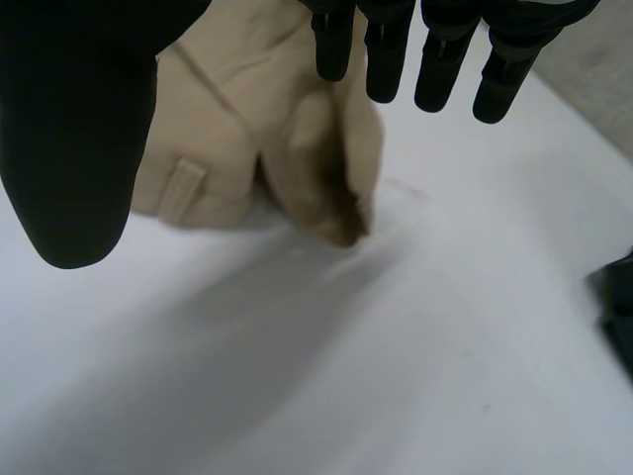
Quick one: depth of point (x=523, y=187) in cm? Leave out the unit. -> 41.8
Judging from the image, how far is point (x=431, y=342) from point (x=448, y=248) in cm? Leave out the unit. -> 8.9
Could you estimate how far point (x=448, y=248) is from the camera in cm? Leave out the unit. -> 31.4
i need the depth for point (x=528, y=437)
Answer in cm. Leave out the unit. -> 24.6
